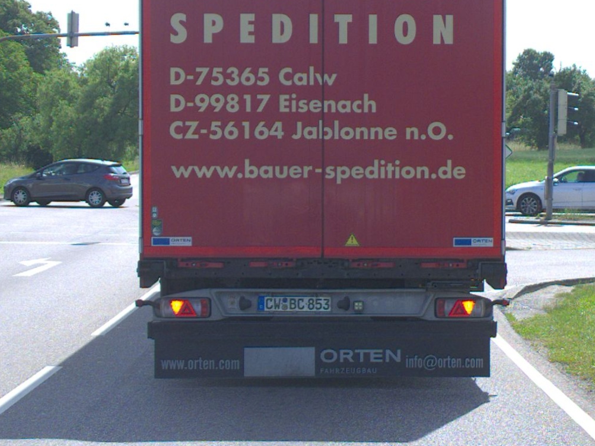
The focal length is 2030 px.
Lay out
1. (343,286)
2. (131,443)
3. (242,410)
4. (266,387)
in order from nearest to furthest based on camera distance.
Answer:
(131,443), (242,410), (266,387), (343,286)

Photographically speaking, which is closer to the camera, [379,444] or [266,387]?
[379,444]

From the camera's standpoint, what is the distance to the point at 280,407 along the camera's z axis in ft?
43.6

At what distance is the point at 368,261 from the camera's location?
13.9 metres

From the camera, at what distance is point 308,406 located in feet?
43.5

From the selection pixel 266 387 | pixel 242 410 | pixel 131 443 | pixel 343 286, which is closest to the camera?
pixel 131 443

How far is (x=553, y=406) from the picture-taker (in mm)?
13399

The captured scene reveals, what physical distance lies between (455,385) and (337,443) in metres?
3.39

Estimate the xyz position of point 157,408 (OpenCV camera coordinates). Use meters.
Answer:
(-0.90, 1.19, 13.19)

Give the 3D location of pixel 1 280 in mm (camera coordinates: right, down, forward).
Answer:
(-3826, 741, 26454)

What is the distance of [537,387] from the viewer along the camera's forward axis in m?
14.5

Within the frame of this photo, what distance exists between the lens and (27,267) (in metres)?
29.7

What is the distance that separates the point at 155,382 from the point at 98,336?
12.4 feet

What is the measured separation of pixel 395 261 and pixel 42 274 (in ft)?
48.3

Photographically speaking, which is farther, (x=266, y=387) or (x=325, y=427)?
(x=266, y=387)

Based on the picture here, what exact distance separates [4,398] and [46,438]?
2.04 meters

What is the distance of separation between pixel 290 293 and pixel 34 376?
7.31 feet

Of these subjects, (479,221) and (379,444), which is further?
(479,221)

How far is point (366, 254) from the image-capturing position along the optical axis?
548 inches

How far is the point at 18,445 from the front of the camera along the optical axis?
1131 centimetres

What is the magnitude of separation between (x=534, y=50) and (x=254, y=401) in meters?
3.03

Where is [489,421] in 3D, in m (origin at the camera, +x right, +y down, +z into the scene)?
(1.20, 1.23, 12.69)

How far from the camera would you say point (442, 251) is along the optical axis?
45.8ft
